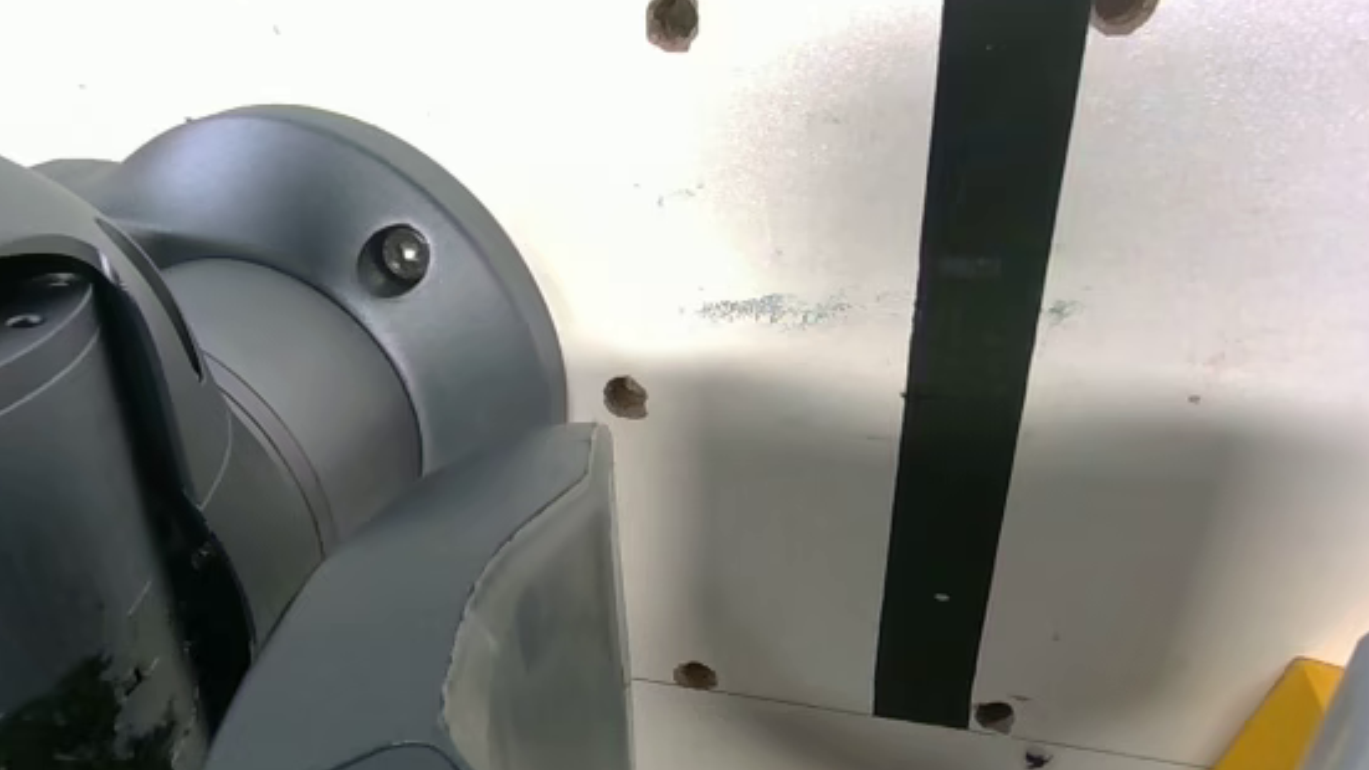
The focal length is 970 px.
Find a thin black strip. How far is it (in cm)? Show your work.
Pixel: (985, 324)
Endpoints: (915, 308), (1037, 329)
Size in pixels = √((1037 − 915)² + (329 − 308)²) = 124 px
True size ≈ 2.0 cm
Depth = focal length × true size / size in pixels = 970 × 2.0 / 124 = 15.6 cm
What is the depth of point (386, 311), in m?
0.171
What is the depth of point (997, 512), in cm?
18.0
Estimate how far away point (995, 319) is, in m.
0.162
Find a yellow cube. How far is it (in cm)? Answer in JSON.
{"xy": [1268, 758], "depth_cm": 17.9}
